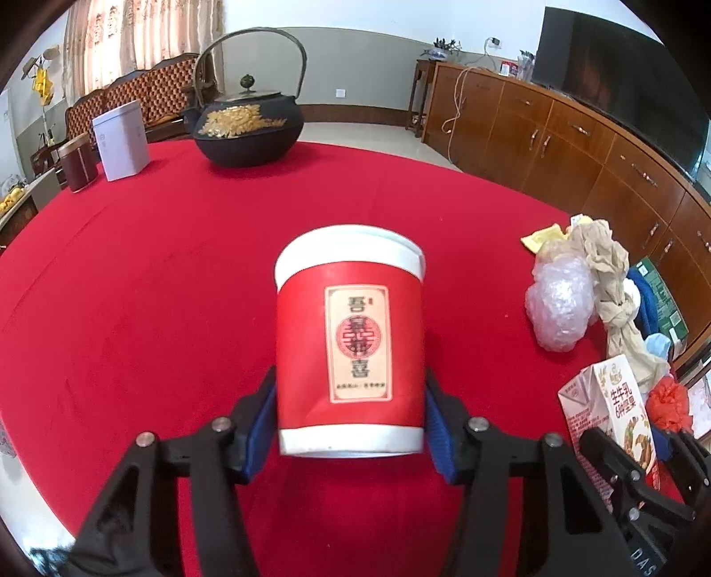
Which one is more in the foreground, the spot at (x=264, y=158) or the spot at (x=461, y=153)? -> The spot at (x=264, y=158).
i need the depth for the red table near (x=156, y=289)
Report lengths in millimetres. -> 164 millimeters, roughly.
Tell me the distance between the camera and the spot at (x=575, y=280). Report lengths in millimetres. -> Estimated at 140 millimeters.
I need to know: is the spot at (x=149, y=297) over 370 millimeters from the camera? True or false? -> false
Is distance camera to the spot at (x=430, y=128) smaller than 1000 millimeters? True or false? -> false
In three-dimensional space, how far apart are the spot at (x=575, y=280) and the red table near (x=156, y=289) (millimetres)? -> Somewhere around 301 millimeters.
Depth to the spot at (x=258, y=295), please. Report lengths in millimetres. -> It's about 168 millimeters away.
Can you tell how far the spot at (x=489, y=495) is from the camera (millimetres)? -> It's 47 millimeters away.
